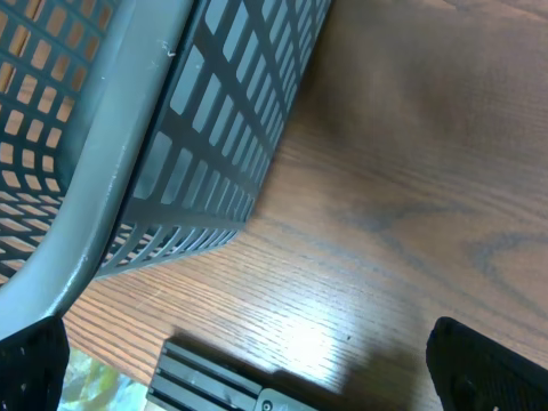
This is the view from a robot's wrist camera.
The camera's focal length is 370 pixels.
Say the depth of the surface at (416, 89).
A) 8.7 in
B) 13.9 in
B) 13.9 in
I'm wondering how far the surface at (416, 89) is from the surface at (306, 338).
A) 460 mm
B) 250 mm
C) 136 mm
B) 250 mm
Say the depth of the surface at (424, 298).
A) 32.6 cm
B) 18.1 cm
A) 32.6 cm
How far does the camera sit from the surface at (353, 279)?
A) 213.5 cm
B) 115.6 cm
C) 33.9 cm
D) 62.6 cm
C) 33.9 cm
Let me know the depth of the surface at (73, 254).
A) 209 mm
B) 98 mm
B) 98 mm
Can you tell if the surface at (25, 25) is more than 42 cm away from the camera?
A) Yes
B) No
B) No
